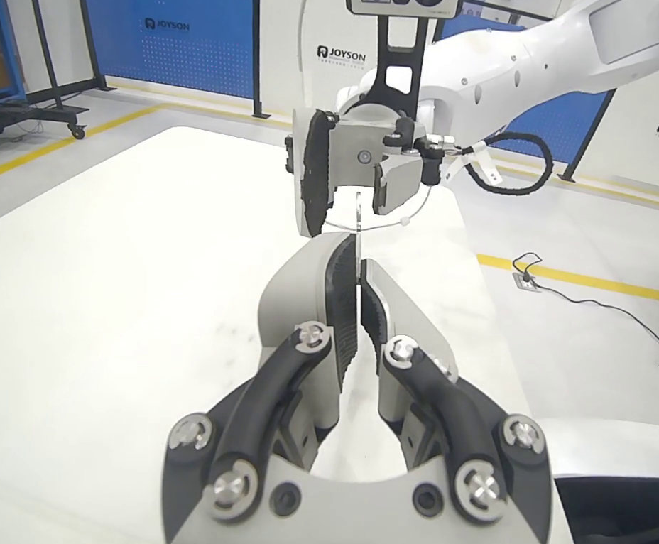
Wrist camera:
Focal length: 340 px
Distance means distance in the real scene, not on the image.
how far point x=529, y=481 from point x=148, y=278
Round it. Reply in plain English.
The direct distance between point x=529, y=481 and point x=148, y=278 works out to 37cm.
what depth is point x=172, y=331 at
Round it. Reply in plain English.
In this image, the depth of point x=172, y=331 is roughly 31cm.
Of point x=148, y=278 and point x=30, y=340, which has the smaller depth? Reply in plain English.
From the camera's viewpoint, the closer of point x=148, y=278 and point x=30, y=340 is point x=30, y=340.
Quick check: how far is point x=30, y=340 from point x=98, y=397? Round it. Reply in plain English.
The distance from point x=30, y=340 to point x=98, y=397 is 8cm.
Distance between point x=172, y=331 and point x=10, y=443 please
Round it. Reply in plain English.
The 3D distance between point x=172, y=331 and point x=10, y=443 comes to 13cm.
